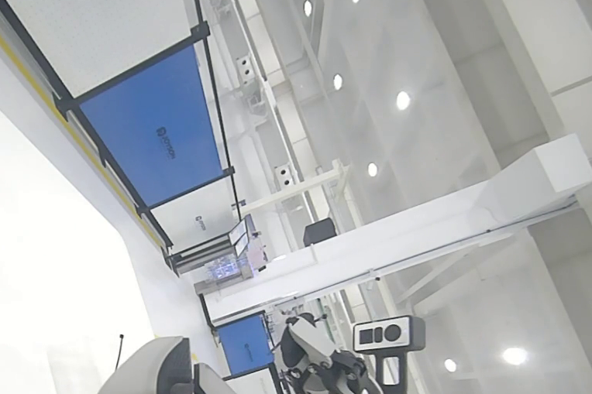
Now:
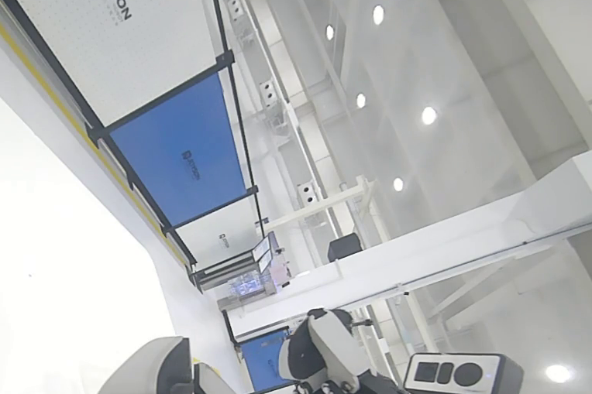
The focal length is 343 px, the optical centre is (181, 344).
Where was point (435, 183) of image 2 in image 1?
[407, 169]
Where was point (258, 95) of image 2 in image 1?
[235, 71]
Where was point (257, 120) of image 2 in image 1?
[234, 97]
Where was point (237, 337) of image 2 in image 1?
[214, 321]
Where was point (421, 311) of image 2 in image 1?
[391, 296]
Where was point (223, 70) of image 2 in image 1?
[198, 43]
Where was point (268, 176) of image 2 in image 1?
[245, 156]
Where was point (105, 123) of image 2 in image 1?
[75, 94]
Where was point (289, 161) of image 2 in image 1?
[266, 142]
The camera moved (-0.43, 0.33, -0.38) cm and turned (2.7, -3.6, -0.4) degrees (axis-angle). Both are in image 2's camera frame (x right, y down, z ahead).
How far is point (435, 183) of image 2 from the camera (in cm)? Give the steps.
Match in image 1: (407, 169)
Lens distortion: small
With the camera's turn undone = (407, 169) rotated by (-2.7, 3.6, 0.4) degrees = (435, 183)
Parallax in x = 435 - 435 = 0 px, too small to triangulate
Depth ≈ 353.7 cm
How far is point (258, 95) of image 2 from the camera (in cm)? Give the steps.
Match in image 1: (235, 71)
Lens distortion: small
With the camera's turn undone = (235, 71) rotated by (-2.7, 3.6, 0.4) degrees = (257, 94)
Parallax in x = 257 - 258 = -1 px, too small to triangulate
Depth ≈ 426.6 cm
